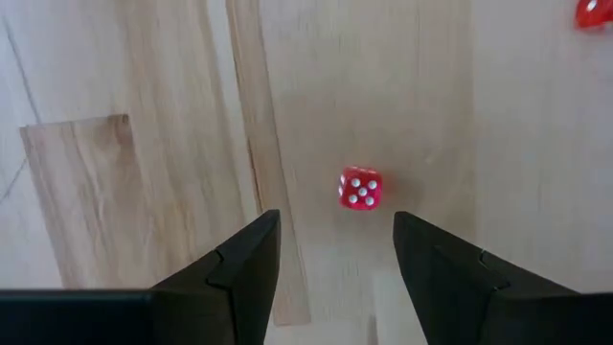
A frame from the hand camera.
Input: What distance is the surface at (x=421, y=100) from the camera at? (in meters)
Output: 0.122
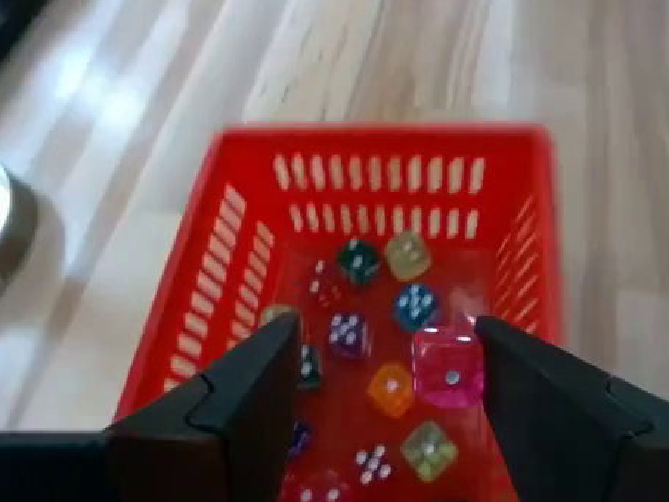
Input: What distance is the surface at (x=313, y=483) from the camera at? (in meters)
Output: 0.157
